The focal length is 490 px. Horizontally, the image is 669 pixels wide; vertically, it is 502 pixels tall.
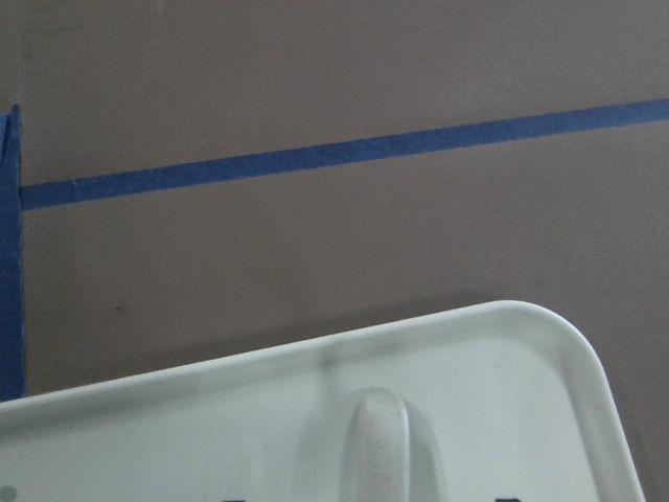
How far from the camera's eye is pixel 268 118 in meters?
0.204

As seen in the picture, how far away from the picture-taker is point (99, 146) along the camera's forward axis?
0.198m

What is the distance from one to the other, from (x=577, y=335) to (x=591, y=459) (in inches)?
1.77

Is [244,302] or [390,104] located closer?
[244,302]

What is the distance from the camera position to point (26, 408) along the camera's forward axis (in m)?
0.166

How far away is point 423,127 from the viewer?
0.678 ft

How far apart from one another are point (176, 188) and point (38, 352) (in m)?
0.079

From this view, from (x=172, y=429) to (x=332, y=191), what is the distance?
10.7cm

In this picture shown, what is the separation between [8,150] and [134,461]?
5.19 inches

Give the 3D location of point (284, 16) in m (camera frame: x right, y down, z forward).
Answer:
(-0.022, -0.105, 0.215)

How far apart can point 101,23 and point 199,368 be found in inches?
6.07

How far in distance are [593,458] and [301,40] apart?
0.204 m

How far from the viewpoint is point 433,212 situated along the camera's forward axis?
19.8 cm

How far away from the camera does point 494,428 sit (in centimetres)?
17.7

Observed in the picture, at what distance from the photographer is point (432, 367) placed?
0.181 m

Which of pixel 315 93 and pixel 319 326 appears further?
pixel 315 93

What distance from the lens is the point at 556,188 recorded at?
0.666 feet

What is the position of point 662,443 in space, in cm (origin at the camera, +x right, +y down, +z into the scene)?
(12.3, 7.1, 18.2)

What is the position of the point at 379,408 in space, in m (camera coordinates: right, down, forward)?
(0.016, 0.055, 0.174)

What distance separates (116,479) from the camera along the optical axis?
6.57 inches

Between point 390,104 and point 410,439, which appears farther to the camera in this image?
point 390,104
